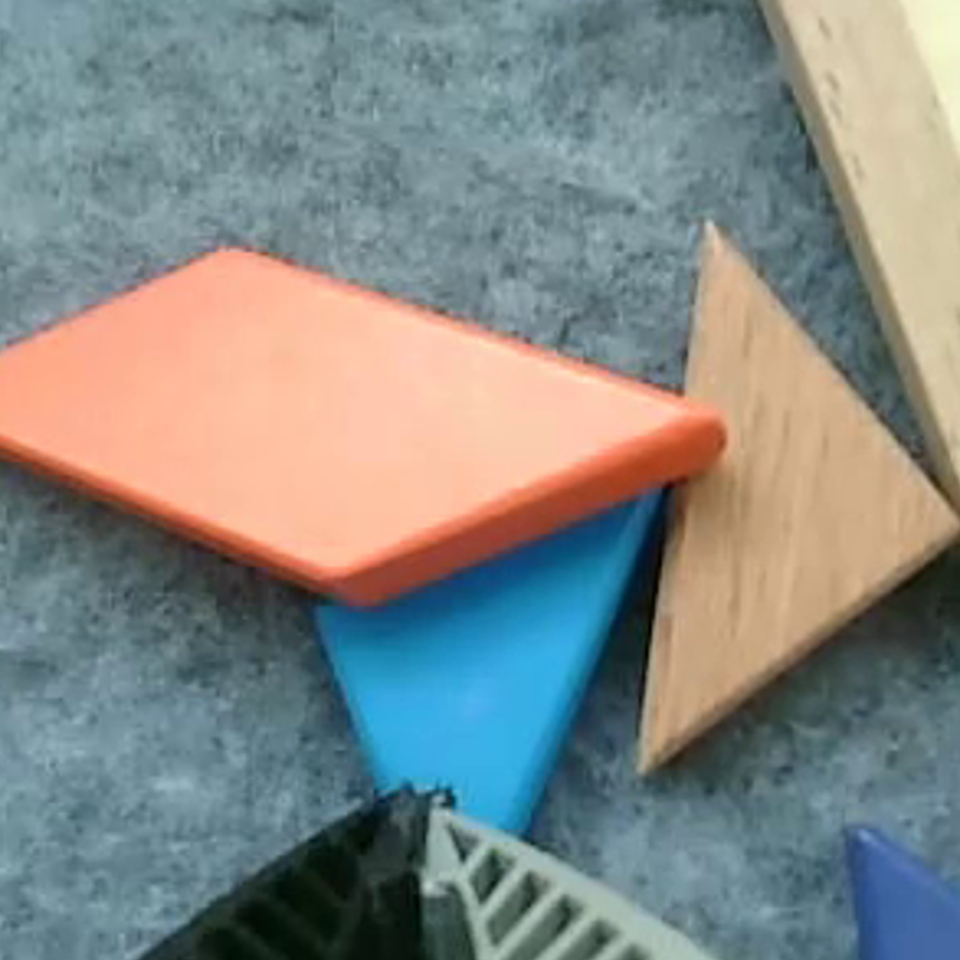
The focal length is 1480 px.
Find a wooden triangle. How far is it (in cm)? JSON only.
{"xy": [814, 512], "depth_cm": 12.0}
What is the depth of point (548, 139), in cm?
13.6
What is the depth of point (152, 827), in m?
0.136
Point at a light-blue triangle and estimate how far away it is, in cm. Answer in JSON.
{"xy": [463, 676], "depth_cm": 12.3}
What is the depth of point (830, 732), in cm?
12.8
